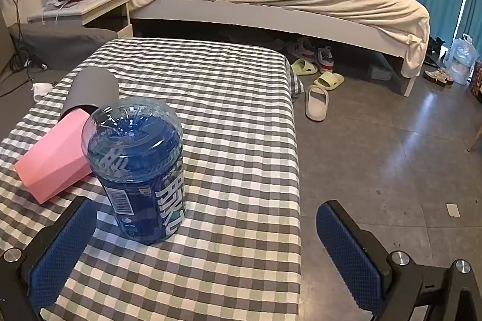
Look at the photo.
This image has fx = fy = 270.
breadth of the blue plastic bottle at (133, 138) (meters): 0.059
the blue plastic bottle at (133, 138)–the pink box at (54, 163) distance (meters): 0.113
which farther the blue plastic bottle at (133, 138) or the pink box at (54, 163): pink box
